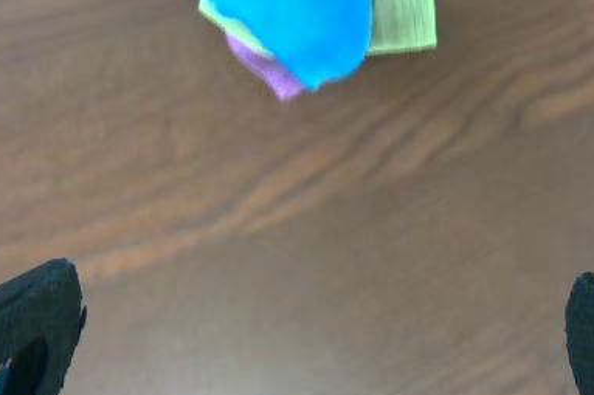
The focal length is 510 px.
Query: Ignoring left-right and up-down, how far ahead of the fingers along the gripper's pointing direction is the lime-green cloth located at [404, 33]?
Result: around 30.4 cm
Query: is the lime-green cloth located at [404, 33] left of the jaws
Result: no
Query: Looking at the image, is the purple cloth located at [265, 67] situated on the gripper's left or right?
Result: left
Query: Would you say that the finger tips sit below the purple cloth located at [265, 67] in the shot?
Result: yes
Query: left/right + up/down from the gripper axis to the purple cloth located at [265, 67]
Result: left 4.4 cm / down 4.9 cm
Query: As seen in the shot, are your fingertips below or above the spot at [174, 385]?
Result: above
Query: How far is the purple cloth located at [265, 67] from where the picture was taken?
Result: around 38.5 cm
